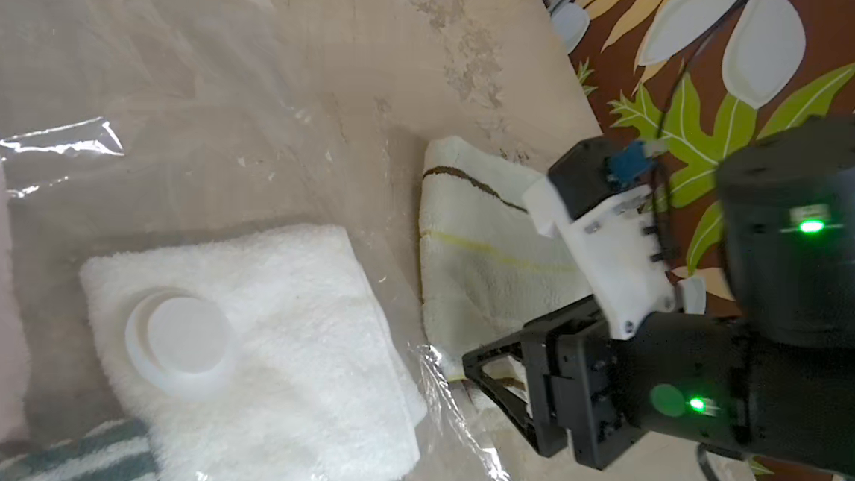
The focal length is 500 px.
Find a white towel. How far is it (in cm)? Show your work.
Position in the image: (305, 435)
Endpoints: (142, 418), (384, 317)
Size in the image = sqrt((384 - 142)**2 + (418 - 317)**2) = 262 px
Real size ~ 14.7 cm
Distance = focal length * real size / size in the image = 500 * 14.7 / 262 = 28.1 cm
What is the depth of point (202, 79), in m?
0.350
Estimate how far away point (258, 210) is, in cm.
33.7
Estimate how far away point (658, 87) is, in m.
0.642
